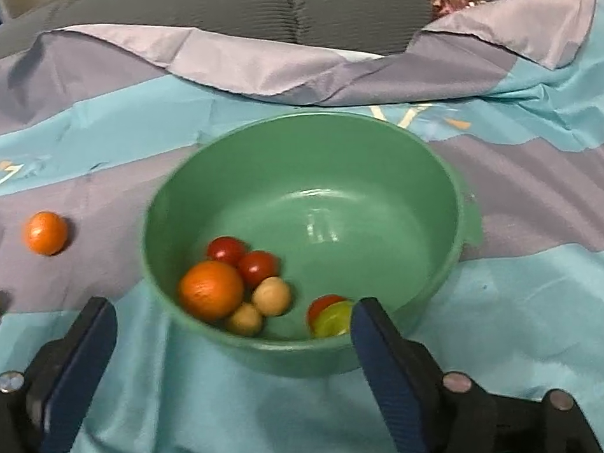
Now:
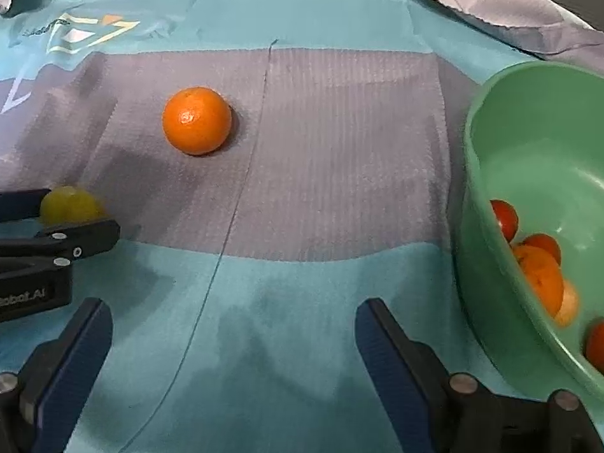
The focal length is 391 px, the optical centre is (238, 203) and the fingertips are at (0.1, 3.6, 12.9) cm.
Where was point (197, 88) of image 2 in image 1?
[40, 213]
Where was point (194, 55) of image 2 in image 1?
[46, 188]
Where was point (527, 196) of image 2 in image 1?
[266, 225]
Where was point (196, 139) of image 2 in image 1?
[44, 246]
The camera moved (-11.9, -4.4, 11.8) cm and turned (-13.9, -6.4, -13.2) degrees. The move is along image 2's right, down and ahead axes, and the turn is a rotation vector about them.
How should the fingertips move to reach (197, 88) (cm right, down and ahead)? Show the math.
Match in image 1: (40, 213)
Lens distortion: too large to triangulate
Estimated depth: about 24.6 cm
Right of the camera: about -2.7 cm
Down from the camera: about -7.4 cm
Offset = (right, down, depth) - fingertips = (-2.7, -7.4, 24.6) - (0.1, 3.6, 12.9) = (-2.8, -11.0, 11.7) cm
Between the fingers? no
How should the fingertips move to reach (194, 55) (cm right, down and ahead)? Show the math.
Match in image 1: (46, 188)
Lens distortion: too large to triangulate
Estimated depth: about 29.6 cm
Right of the camera: about -3.5 cm
Down from the camera: about -11.8 cm
Offset = (right, down, depth) - fingertips = (-3.5, -11.8, 29.6) - (0.1, 3.6, 12.9) = (-3.6, -15.4, 16.7) cm
Between the fingers? no
